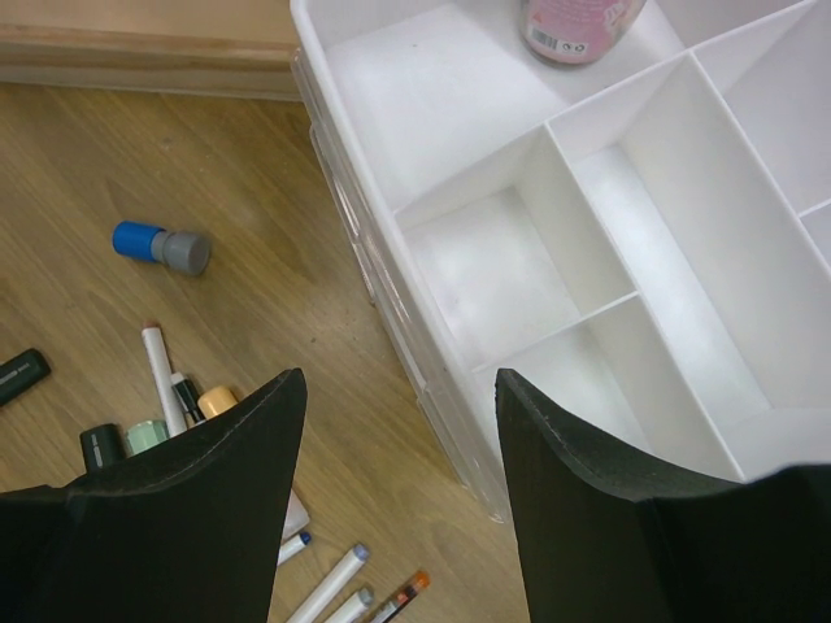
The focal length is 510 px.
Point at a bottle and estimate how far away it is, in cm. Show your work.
Position in the image: (566, 31)
Edge pixels: (522, 32), (625, 32)
Span in the image = 625 − 522 = 103 px
Physical span ≈ 4.0 cm
Depth = focal length × physical span / span in the image = 510 × 4.0 / 103 = 19.8 cm
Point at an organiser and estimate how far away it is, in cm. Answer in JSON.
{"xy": [604, 227], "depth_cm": 15.8}
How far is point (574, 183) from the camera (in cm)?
16.2
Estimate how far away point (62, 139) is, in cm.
42.2
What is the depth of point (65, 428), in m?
0.375
